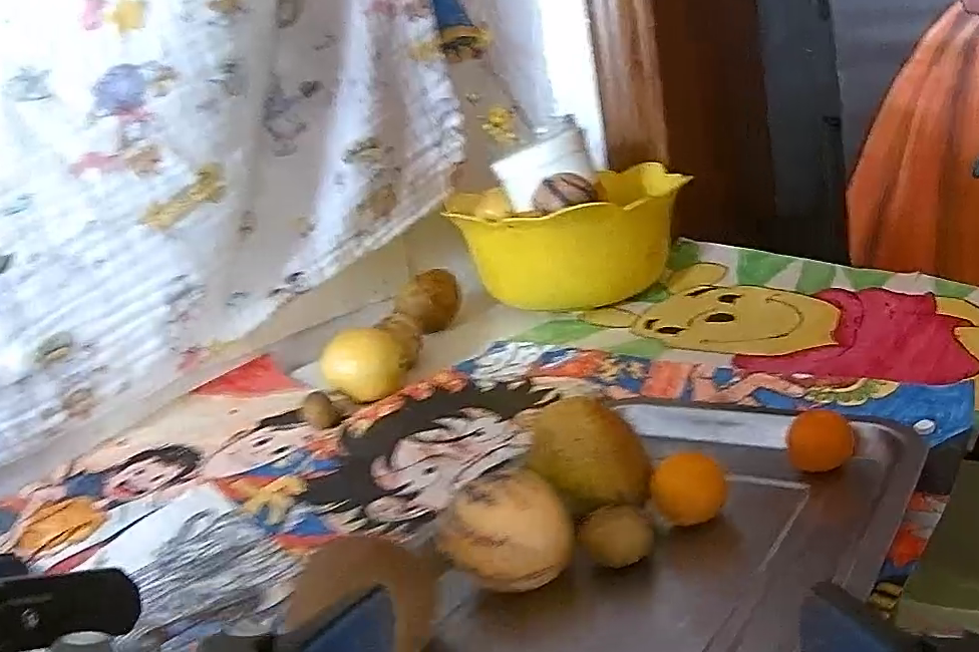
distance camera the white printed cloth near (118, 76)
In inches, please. 15.9 in
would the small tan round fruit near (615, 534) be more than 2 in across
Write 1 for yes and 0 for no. 0
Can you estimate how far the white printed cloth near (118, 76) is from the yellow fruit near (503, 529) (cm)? 41.8 cm
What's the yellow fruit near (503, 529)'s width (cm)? 5.3 cm
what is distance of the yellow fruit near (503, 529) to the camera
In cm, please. 29.8 cm
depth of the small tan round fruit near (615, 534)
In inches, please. 12.5 in
